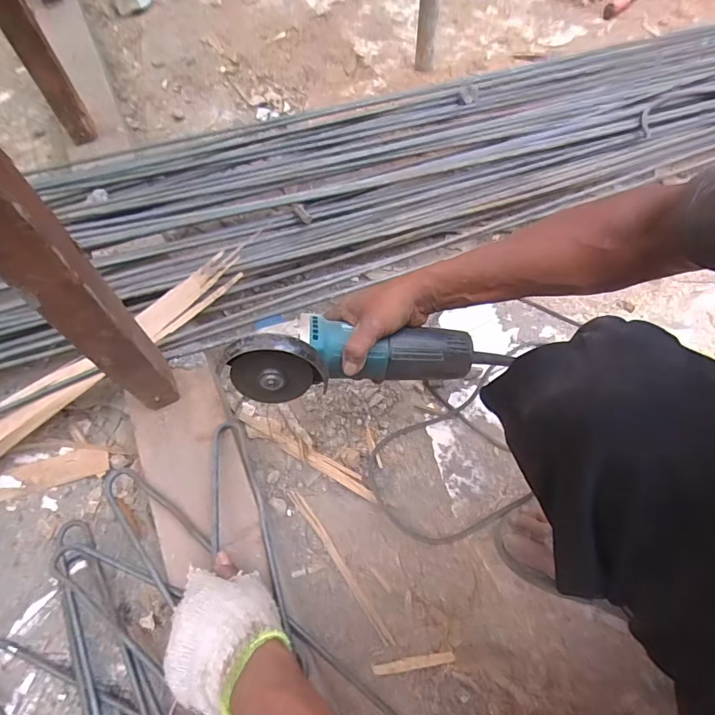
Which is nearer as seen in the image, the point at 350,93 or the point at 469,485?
the point at 469,485

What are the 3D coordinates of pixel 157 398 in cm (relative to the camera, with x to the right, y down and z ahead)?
(-25.4, 5.1, 56.4)

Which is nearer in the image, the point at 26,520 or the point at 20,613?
the point at 20,613

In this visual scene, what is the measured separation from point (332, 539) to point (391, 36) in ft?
3.979

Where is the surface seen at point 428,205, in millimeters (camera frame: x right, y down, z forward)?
(119, -253, 742)

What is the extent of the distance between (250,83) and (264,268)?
0.672m

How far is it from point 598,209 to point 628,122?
0.571 m

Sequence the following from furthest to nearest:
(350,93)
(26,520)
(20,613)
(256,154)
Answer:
(350,93) → (256,154) → (26,520) → (20,613)

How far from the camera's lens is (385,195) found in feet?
2.425

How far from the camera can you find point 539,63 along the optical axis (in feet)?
3.309

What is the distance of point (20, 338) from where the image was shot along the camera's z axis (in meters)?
0.617

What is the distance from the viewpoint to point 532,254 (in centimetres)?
42.5

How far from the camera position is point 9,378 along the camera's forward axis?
2.202ft

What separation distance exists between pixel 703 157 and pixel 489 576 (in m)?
0.823

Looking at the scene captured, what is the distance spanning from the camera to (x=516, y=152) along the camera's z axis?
0.780 metres

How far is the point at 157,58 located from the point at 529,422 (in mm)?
1292

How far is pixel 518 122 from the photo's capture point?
2.746ft

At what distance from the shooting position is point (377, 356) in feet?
1.565

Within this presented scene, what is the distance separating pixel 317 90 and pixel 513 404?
1029mm

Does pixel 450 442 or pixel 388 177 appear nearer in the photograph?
pixel 450 442

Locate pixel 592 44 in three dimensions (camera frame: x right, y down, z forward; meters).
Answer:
(0.544, -0.724, 1.030)

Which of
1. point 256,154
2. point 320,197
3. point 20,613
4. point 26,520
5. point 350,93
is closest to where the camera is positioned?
point 20,613

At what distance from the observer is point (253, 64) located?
1.122 meters
